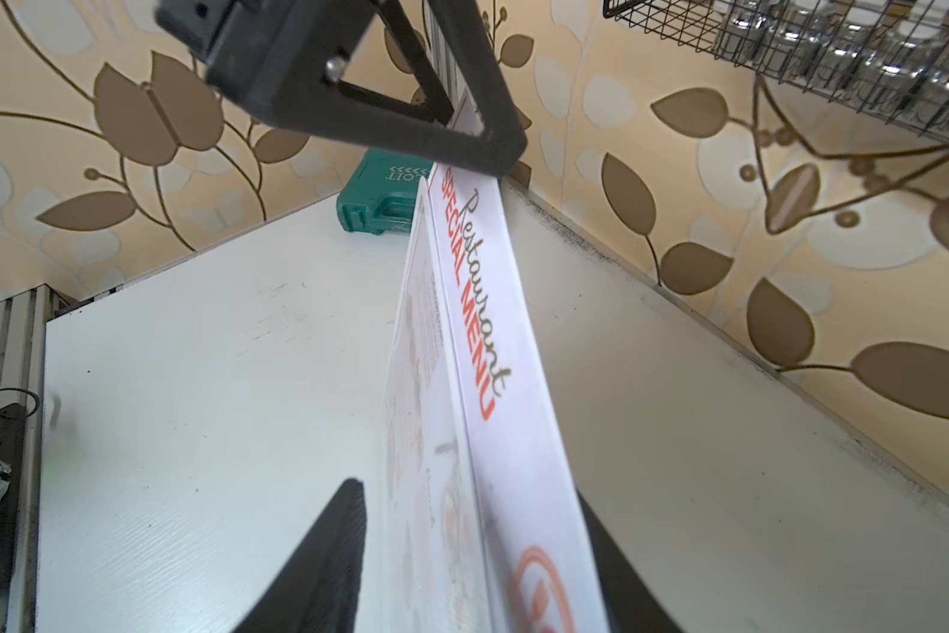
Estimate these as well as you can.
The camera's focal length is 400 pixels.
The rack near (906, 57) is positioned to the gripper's right.
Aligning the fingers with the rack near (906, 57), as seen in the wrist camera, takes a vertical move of 8.7 cm up.
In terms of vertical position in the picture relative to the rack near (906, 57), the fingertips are further down.
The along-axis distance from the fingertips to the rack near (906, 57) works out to 14.1 cm.
